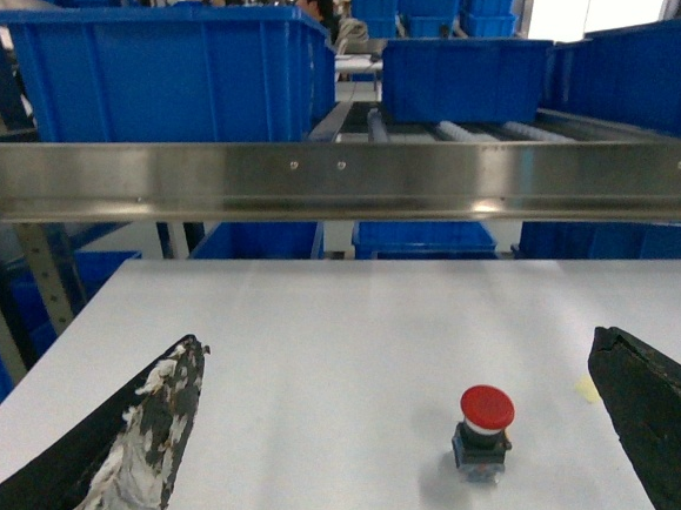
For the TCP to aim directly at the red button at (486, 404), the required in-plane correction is 83 millimeters to the right and 205 millimeters down.
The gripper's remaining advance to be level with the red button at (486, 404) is 156 millimeters.
